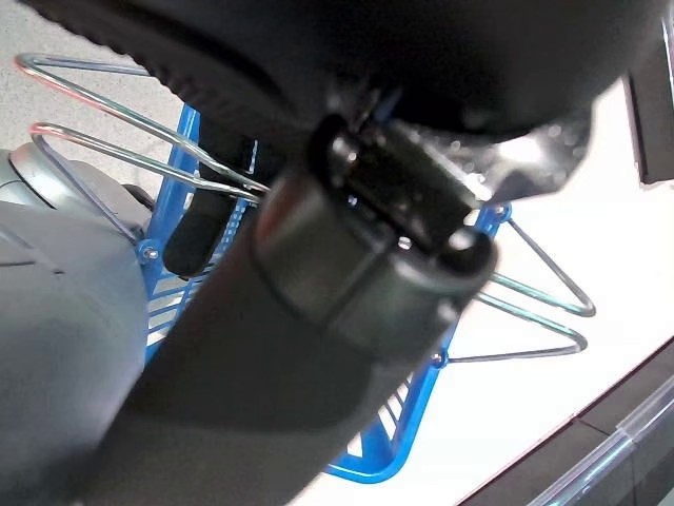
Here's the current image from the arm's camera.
depth at the point at [583, 290] (centimetres) = 90.4
